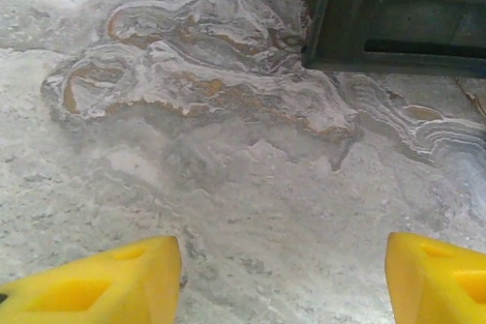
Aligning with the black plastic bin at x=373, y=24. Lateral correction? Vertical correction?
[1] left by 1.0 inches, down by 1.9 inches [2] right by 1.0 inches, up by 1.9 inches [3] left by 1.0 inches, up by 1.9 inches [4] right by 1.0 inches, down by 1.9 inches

2

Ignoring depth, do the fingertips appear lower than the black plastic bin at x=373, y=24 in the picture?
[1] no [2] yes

2

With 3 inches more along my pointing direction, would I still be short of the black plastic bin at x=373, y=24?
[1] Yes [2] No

2

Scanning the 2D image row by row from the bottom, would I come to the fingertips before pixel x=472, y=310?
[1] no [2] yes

1

